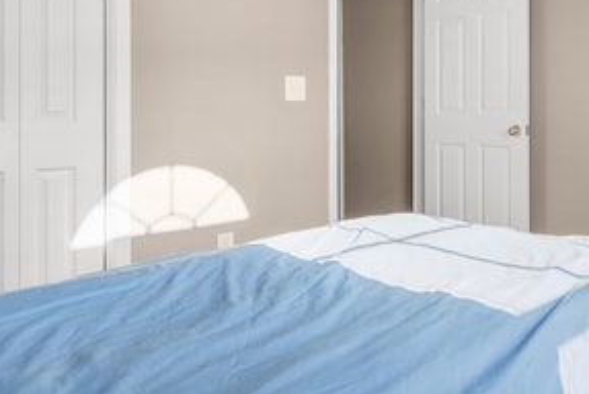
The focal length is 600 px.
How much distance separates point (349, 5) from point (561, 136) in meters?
2.04

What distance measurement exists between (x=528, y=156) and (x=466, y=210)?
55 cm

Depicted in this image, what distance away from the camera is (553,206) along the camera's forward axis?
3.18 metres

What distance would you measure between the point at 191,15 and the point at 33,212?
101cm

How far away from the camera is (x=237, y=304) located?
130 cm

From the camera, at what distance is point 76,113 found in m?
2.59

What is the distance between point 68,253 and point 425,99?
7.03ft

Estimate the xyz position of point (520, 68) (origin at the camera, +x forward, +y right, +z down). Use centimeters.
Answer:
(314, 125, -71)

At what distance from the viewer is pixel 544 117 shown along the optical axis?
10.3 ft

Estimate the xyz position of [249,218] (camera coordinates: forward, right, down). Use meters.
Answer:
(3.05, -0.19, 0.09)

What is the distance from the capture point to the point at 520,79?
3.15 m

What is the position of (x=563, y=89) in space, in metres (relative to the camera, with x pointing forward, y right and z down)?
(3.04, 1.46, -0.58)

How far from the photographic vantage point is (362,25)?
14.2ft

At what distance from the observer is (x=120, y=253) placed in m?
2.72

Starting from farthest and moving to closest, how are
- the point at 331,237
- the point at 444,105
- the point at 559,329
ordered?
the point at 444,105, the point at 331,237, the point at 559,329

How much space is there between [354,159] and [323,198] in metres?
1.27

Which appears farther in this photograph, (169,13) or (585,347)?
(169,13)

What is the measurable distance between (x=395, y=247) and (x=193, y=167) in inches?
57.9

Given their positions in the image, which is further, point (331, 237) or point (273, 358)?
point (331, 237)

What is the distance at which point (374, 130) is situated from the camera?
4.32 m

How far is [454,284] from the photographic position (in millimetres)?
1274

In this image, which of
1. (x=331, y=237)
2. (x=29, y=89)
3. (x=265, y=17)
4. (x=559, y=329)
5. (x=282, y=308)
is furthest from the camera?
(x=265, y=17)

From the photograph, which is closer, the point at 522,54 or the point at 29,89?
the point at 29,89
